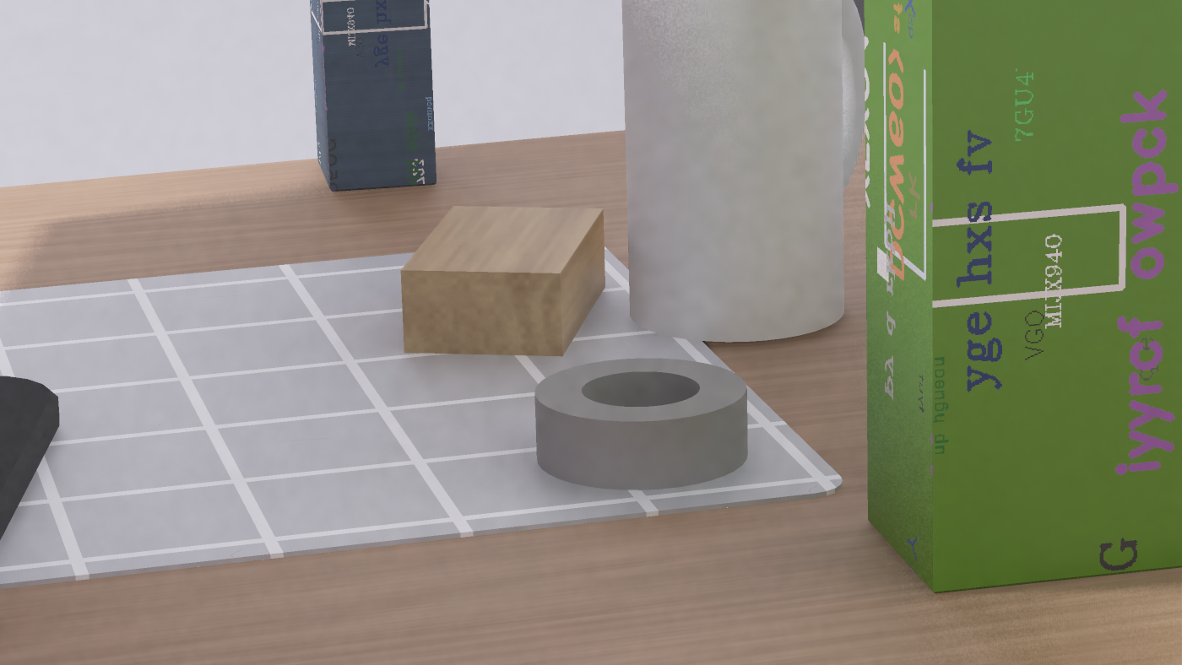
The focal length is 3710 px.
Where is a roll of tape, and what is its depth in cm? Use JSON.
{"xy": [641, 424], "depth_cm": 97.2}
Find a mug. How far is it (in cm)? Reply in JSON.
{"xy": [740, 163], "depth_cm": 109.0}
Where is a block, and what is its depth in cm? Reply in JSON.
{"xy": [503, 281], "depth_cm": 109.3}
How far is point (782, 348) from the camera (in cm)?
110.2
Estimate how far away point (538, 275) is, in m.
1.090
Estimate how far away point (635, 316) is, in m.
1.127
